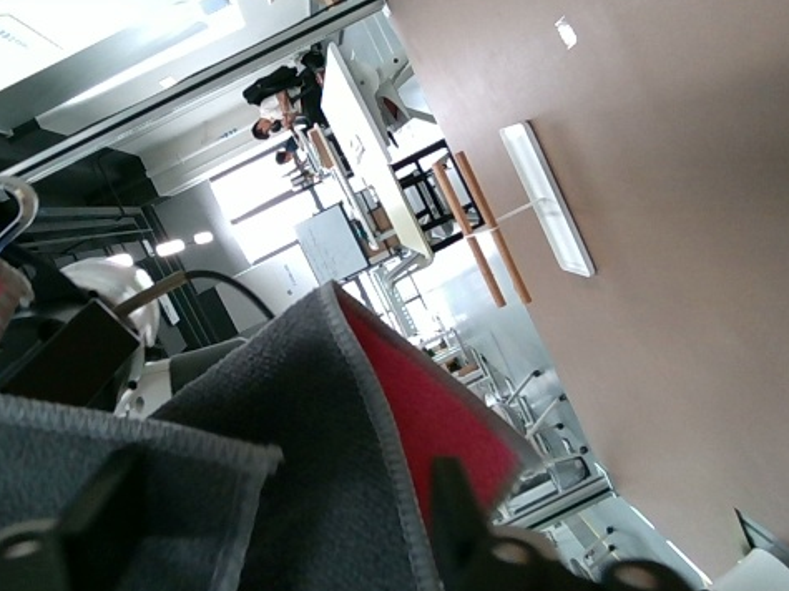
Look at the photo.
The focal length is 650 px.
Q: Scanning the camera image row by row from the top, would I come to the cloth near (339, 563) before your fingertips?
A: No.
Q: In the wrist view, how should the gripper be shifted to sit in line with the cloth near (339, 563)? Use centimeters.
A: Move 1.3 centimeters right and 1.1 centimeters down.
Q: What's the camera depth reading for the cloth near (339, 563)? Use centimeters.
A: I'd say 14.7 centimeters.
